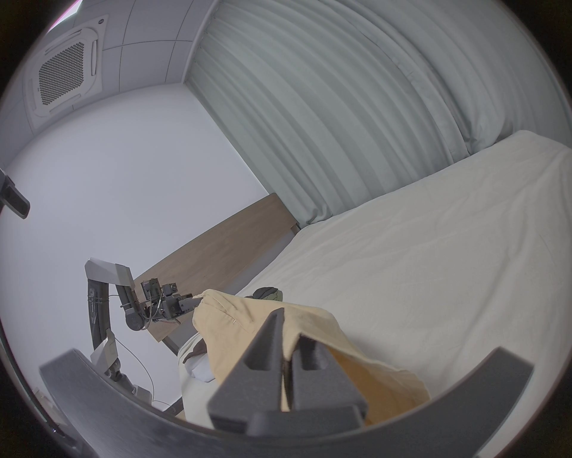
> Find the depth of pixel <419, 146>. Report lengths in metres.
It's about 0.694 metres away.
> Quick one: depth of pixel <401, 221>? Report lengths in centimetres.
Depth: 54.7 centimetres.
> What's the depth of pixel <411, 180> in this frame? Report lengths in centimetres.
80.5 centimetres or so.
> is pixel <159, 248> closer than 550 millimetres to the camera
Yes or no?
no
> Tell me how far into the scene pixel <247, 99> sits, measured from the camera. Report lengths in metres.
I'd say 1.121 metres.
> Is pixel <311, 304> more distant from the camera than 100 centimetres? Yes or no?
no
